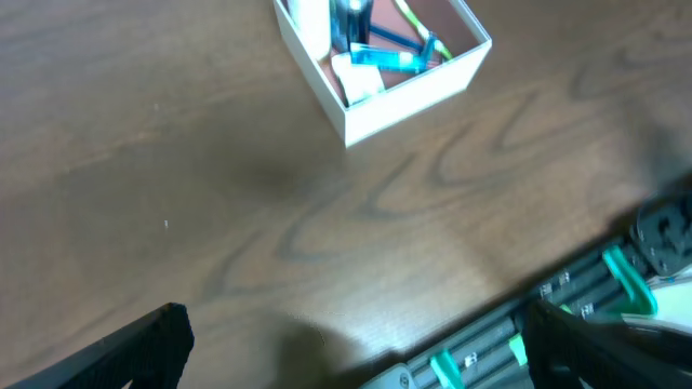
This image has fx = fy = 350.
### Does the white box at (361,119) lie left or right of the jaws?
Right.

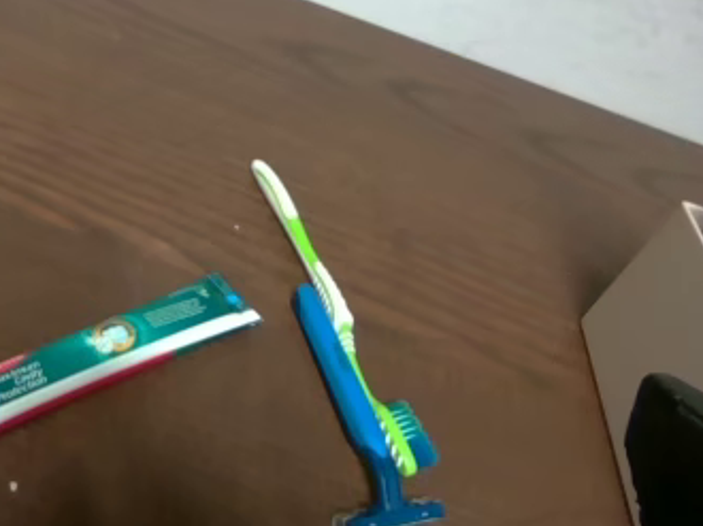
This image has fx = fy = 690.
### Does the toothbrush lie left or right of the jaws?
Right.

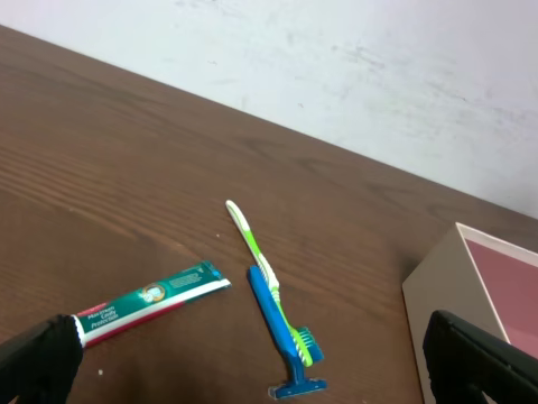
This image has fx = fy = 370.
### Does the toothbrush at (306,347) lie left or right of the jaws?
Right.

